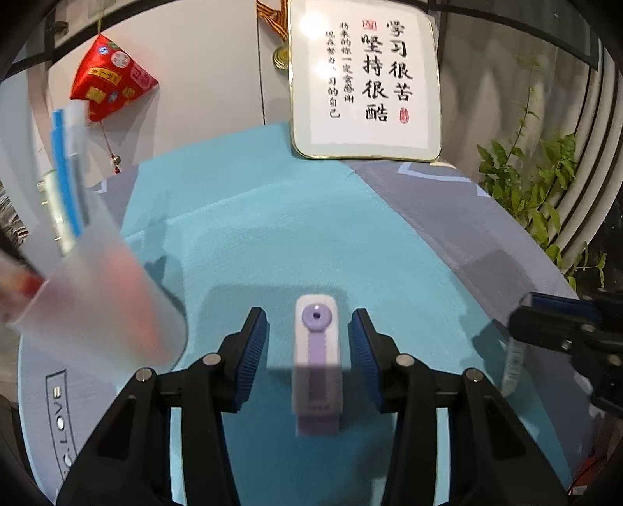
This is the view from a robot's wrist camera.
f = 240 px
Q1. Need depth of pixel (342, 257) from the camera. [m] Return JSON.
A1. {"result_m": 0.167}

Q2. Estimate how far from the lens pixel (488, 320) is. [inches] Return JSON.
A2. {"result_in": 5.2}

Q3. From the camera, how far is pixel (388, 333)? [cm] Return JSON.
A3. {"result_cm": 13.0}

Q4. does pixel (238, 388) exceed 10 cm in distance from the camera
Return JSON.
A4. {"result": false}

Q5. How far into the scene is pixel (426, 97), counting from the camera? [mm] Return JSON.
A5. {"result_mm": 229}

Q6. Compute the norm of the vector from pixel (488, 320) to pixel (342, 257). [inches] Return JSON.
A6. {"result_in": 4.7}

